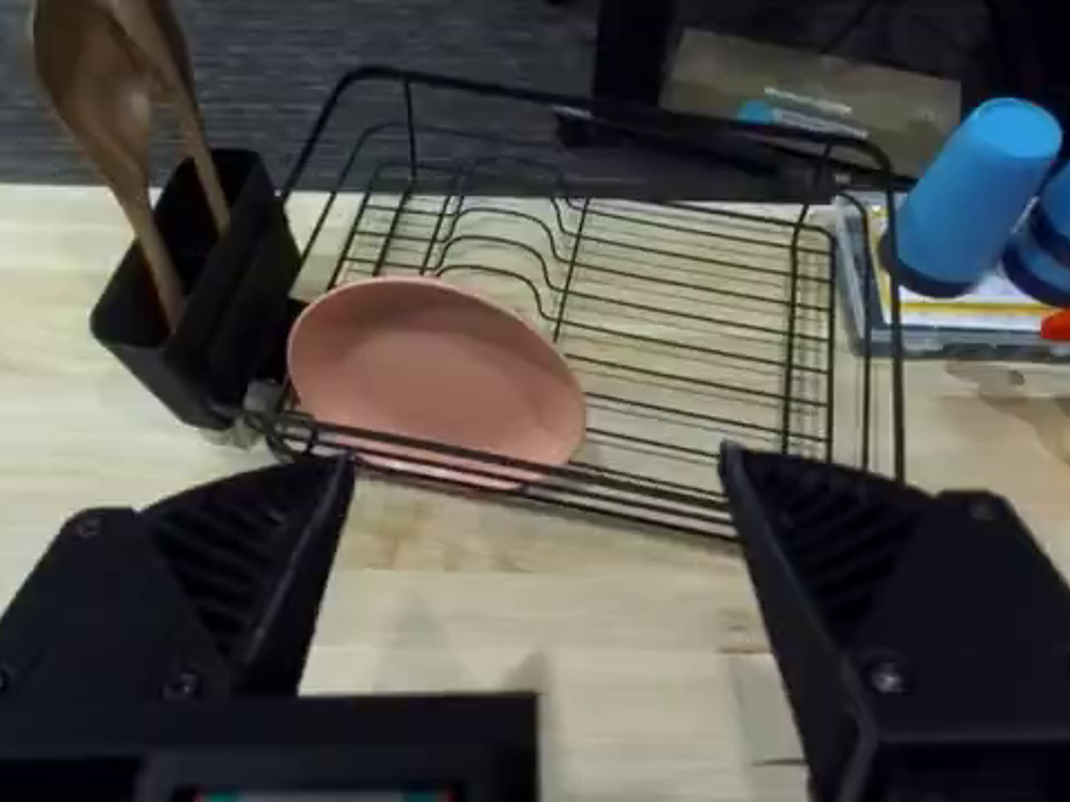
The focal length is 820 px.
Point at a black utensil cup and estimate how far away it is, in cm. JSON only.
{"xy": [195, 364], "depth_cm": 46.3}
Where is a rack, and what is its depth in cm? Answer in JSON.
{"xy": [681, 290], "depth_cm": 62.2}
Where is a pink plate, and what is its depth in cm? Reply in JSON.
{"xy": [417, 364], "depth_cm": 47.6}
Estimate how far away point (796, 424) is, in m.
0.561
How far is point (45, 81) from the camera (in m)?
0.436
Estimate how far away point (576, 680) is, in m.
0.475
